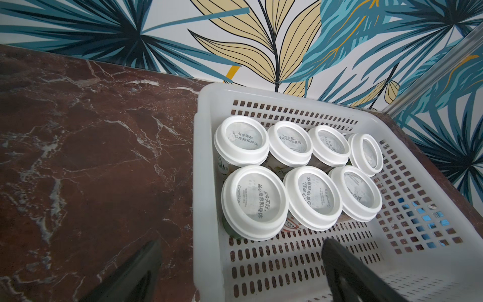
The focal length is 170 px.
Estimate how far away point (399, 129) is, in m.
0.602
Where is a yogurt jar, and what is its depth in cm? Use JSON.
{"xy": [253, 192], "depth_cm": 18.3}
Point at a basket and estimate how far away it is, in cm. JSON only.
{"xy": [420, 244], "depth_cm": 25.4}
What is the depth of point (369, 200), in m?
0.230
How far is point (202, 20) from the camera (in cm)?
34.1
